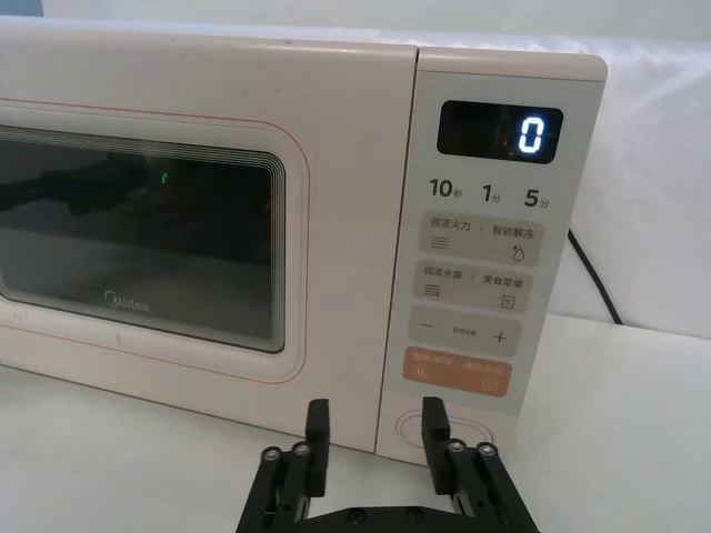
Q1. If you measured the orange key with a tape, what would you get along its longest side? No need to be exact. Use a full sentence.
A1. From one end to the other, the orange key is roughly 0.06 m.

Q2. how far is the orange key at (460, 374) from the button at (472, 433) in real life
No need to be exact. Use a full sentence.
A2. Taking depth into account, the button and the orange key are 0.04 m apart.

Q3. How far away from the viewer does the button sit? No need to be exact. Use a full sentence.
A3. In camera coordinates, the button has a depth of 0.25 m.

